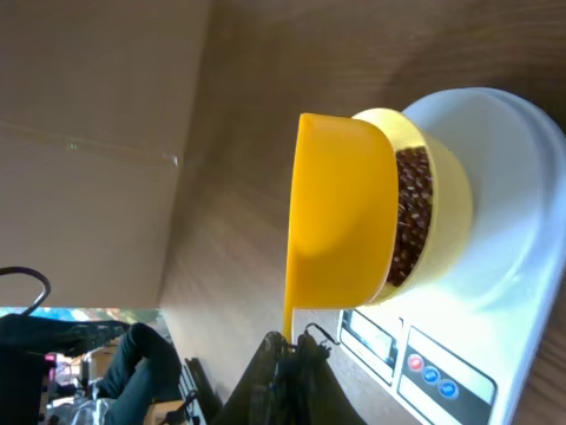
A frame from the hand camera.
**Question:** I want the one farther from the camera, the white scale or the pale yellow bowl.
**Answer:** Of the white scale and the pale yellow bowl, the one farther from the camera is the white scale.

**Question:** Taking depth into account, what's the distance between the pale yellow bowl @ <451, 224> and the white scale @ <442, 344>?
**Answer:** The real-world distance between the pale yellow bowl @ <451, 224> and the white scale @ <442, 344> is approximately 9.2 centimeters.

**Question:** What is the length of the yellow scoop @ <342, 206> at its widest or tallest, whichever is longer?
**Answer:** The longest side of the yellow scoop @ <342, 206> is approximately 5.6 centimeters.

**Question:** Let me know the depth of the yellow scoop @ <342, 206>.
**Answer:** The camera is separated from the yellow scoop @ <342, 206> by 10.1 centimeters.

